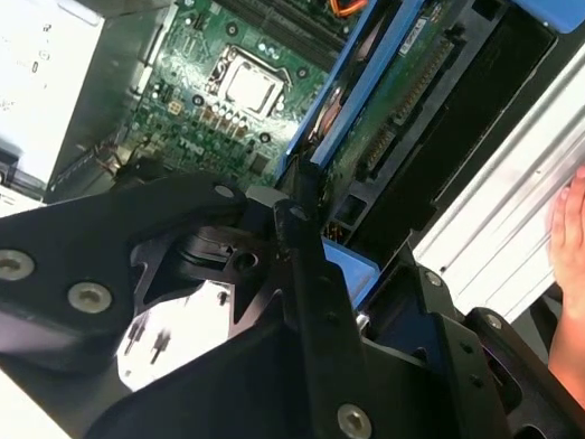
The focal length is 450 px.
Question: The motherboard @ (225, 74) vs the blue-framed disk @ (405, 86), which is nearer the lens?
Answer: The blue-framed disk

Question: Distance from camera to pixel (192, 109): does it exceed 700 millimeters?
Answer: No

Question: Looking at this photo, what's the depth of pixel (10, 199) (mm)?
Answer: 327 millimeters

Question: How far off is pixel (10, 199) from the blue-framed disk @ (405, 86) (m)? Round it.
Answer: 0.32 meters

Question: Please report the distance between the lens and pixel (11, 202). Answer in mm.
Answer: 328 millimeters

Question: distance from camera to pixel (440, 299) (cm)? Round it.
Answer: 12 centimeters

